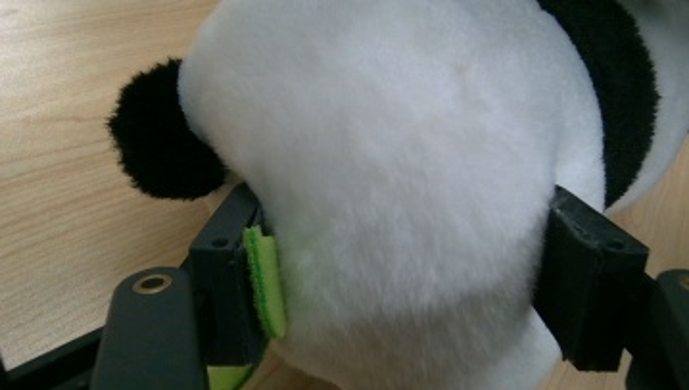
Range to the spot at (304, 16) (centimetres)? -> 9.3 centimetres
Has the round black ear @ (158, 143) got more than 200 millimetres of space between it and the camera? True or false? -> false
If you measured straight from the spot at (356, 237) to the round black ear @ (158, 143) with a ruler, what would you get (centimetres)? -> 7.2 centimetres
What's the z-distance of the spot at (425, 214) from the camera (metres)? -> 0.081 metres
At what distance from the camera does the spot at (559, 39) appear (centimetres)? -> 10.1 centimetres
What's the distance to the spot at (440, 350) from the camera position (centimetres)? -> 7.4 centimetres
